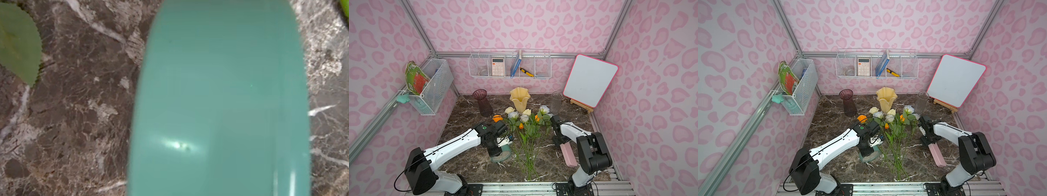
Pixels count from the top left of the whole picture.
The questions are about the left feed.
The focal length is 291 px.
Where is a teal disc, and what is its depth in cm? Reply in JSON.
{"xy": [219, 138], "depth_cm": 5.8}
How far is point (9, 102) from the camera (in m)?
0.19
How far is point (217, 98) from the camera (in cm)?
6.1
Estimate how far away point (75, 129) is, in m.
0.19
